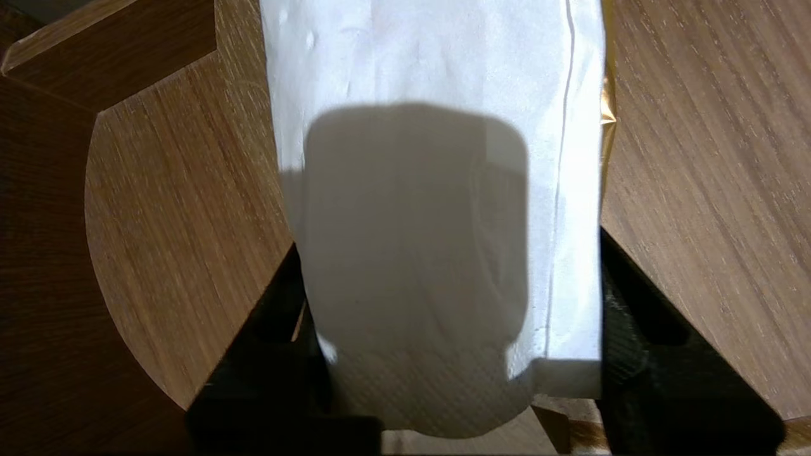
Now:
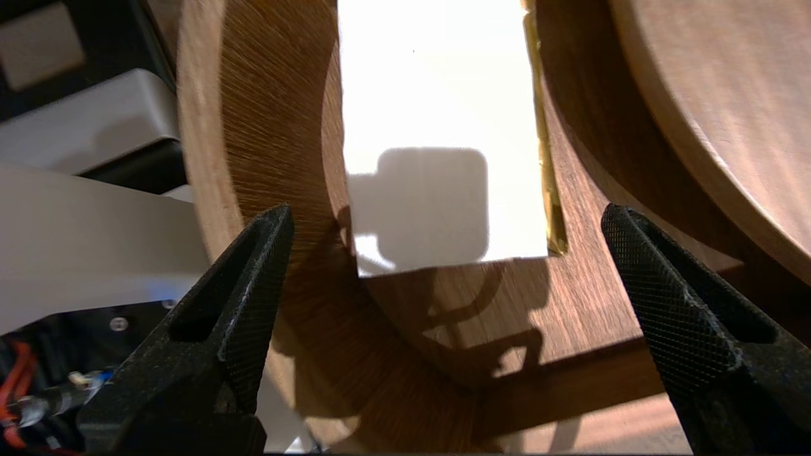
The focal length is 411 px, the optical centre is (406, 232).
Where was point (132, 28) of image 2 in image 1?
out of view
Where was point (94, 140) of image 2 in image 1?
out of view
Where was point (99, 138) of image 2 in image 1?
out of view
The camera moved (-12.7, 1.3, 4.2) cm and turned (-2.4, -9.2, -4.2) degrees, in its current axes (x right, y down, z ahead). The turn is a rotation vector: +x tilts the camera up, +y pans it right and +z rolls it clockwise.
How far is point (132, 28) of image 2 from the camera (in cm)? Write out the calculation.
Same point in image 1: out of view, so can't triangulate
Estimated depth ≈ 30.9 cm
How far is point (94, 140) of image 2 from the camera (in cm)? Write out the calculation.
Same point in image 1: out of view, so can't triangulate
Estimated depth ≈ 29.1 cm
